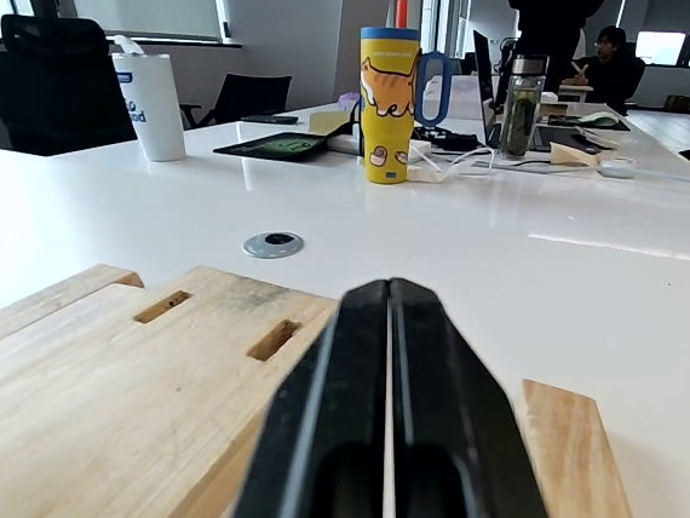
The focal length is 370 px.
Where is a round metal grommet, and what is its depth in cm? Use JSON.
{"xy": [269, 245], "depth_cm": 36.3}
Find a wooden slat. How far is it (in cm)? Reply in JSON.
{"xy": [579, 477], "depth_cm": 14.8}
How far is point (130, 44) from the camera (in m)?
0.585
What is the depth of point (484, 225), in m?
0.432
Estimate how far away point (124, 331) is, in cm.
21.2
